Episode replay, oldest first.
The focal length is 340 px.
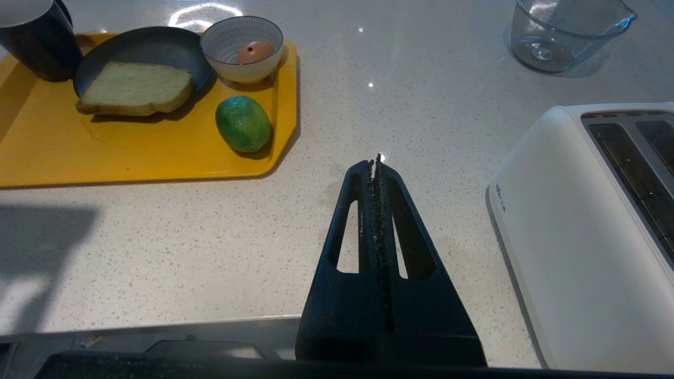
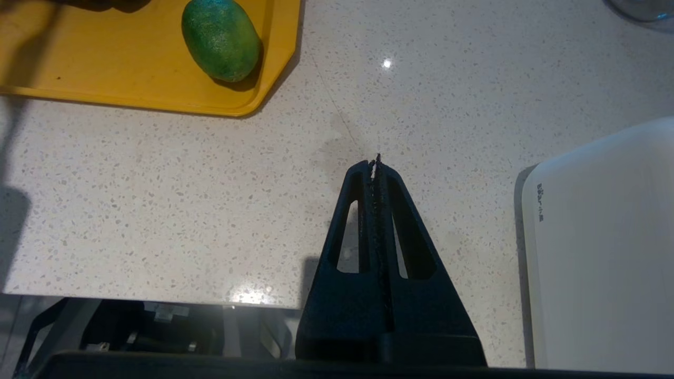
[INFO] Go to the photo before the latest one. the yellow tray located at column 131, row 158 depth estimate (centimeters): 43
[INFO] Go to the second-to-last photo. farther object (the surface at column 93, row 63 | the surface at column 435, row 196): surface at column 93, row 63
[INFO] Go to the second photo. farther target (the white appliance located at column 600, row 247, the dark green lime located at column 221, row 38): dark green lime
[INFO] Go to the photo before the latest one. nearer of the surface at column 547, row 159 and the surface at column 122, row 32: surface at column 547, row 159
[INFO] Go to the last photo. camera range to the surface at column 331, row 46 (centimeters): 35
